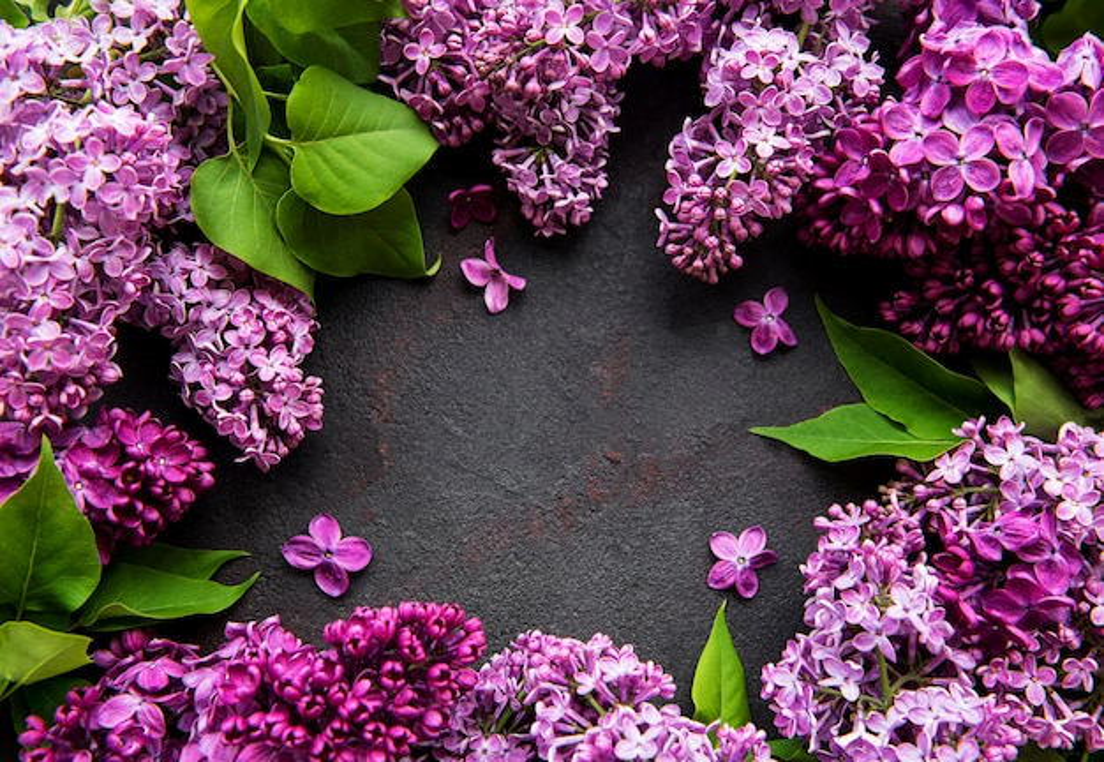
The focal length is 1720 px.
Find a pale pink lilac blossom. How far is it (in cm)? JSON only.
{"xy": [739, 560], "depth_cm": 43.9}
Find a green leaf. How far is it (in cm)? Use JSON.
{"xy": [856, 436], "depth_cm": 43.3}
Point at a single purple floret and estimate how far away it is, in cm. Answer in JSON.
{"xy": [328, 554], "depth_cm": 43.3}
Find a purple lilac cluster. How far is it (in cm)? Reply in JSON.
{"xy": [235, 348], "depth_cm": 41.0}
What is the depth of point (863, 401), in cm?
44.7
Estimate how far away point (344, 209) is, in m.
0.411
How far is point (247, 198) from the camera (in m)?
0.414
